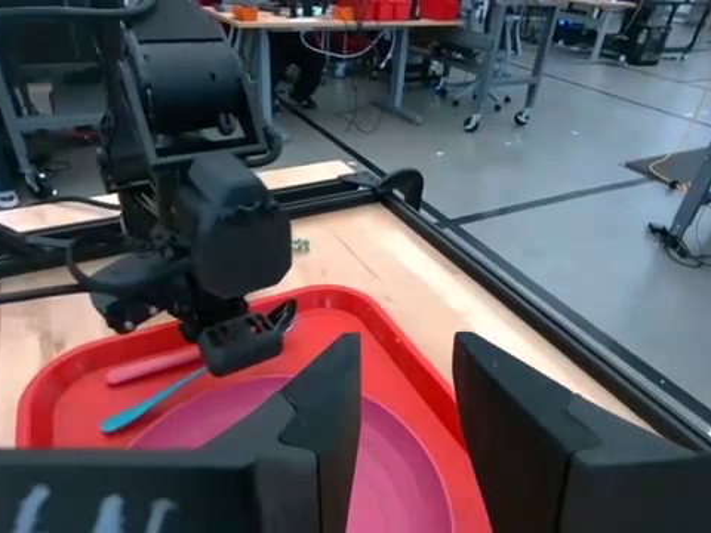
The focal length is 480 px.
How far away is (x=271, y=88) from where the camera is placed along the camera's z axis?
3538mm

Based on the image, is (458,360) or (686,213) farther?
(686,213)

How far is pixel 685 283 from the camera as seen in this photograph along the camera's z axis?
220.6cm

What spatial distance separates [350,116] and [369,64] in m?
0.615

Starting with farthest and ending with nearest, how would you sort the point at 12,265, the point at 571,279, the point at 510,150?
the point at 510,150, the point at 571,279, the point at 12,265

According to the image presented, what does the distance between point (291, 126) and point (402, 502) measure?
3581 millimetres

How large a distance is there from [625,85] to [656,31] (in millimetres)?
818

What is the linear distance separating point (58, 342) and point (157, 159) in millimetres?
310

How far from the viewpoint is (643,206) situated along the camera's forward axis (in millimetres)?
2875

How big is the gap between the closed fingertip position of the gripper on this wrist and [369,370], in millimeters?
382

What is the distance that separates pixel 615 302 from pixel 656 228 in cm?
80.7

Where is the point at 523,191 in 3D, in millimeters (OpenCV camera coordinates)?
(1036, -460, 2942)

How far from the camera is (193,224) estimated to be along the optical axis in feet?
0.886

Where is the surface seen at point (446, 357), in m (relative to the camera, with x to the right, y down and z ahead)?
(0.097, 0.097, 0.507)

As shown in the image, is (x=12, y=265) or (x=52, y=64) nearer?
(x=12, y=265)

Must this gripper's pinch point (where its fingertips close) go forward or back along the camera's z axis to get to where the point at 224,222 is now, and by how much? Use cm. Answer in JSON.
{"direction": "forward", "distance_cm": 15.3}

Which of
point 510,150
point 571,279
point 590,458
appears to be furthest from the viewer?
point 510,150

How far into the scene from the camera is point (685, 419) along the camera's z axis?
434 millimetres

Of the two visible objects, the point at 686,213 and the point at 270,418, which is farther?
the point at 686,213

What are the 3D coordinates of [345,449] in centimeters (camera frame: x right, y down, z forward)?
(-0.2, 3.0, 7.9)

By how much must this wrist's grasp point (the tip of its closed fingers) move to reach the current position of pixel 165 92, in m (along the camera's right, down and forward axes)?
(-0.123, -0.121, 0.172)

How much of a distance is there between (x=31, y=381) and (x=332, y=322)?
287 millimetres

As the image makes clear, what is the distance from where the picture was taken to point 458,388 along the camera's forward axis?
0.325 ft

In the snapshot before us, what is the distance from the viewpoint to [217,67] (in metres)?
0.295

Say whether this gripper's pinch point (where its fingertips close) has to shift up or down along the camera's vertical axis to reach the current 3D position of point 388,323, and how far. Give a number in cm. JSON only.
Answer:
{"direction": "down", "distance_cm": 4.2}

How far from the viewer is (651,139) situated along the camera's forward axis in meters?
3.908

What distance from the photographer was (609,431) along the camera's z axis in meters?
0.062
